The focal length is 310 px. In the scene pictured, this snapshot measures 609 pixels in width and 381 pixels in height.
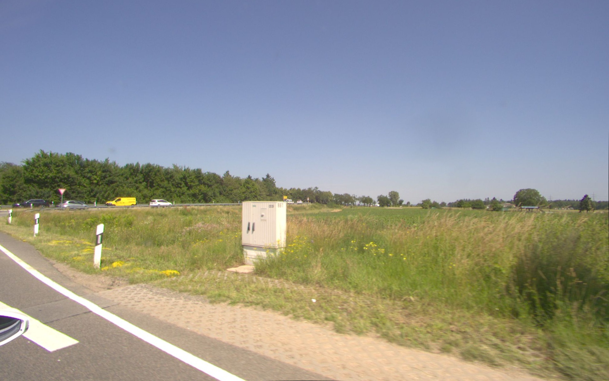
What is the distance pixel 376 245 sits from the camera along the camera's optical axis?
25.5 feet

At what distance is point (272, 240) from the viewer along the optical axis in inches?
294

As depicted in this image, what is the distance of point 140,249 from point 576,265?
1018 cm

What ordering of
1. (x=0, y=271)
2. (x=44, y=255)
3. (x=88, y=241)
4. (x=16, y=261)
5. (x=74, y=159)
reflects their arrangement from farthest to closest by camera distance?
1. (x=74, y=159)
2. (x=88, y=241)
3. (x=44, y=255)
4. (x=16, y=261)
5. (x=0, y=271)

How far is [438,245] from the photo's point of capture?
23.2 feet

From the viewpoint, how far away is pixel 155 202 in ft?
195

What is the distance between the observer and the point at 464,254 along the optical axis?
5918 mm

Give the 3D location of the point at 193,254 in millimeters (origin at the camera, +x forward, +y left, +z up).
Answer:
(7858, 2813, -1403)

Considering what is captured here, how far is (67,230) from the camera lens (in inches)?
624

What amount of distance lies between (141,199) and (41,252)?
67.3m

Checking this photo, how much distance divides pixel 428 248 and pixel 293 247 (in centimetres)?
307

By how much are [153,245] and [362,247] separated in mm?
7567

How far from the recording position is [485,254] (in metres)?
5.08

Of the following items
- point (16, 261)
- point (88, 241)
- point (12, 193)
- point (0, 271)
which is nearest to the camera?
point (0, 271)

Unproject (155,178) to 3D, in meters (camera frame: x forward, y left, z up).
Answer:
(76.52, 36.66, 4.11)

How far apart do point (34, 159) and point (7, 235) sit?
5793 cm

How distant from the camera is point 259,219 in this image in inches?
303

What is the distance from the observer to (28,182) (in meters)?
58.4

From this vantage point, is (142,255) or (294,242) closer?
(294,242)

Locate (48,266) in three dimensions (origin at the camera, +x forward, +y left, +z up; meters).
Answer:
(7.14, 5.88, -1.54)

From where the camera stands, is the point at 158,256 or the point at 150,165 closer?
the point at 158,256

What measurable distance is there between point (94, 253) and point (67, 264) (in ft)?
3.49
